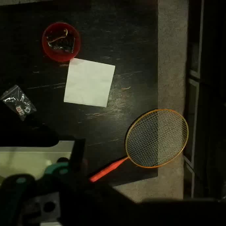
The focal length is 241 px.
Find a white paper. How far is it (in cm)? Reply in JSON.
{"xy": [88, 82], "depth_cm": 88.9}
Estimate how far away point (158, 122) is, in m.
1.025
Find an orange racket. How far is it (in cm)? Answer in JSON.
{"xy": [109, 170], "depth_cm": 103.8}
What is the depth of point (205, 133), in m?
1.335
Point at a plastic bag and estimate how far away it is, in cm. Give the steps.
Position in the image: (18, 102)
Edge pixels: (7, 90), (27, 115)
Size in the image = √((27 − 7)² + (115 − 90)²) = 32 px
Actual size ≈ 11.0 cm
Depth = focal length × actual size ÷ size in the image = 241 × 11.0 ÷ 32 = 82.8 cm
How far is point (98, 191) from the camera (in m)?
0.094
